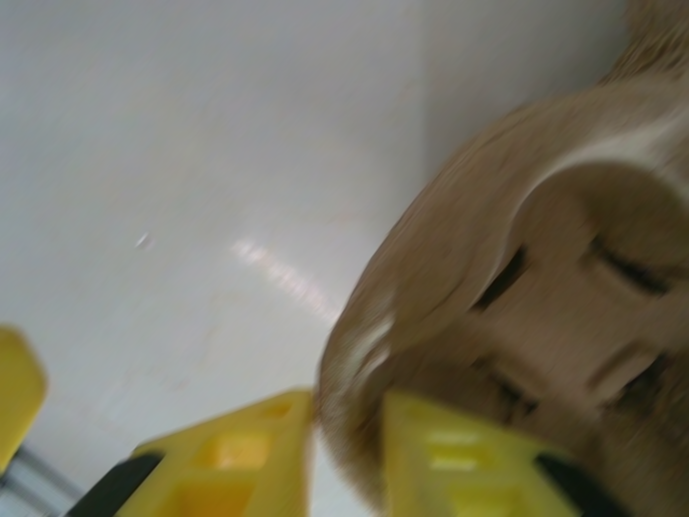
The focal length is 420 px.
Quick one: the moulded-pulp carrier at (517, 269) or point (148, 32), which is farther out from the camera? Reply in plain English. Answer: My answer is point (148, 32).
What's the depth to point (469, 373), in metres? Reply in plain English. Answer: It's about 0.119 meters away.
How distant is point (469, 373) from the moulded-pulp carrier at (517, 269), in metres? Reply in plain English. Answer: My estimate is 0.032 meters.
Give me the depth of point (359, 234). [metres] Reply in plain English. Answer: Its depth is about 0.163 meters.
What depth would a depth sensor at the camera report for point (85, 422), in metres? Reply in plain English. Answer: Depth: 0.229 meters.
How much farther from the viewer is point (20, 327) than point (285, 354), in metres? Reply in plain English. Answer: By about 0.033 meters.
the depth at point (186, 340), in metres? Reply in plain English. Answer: Close to 0.197 meters.
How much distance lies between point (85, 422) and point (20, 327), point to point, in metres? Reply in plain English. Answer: 0.061 meters
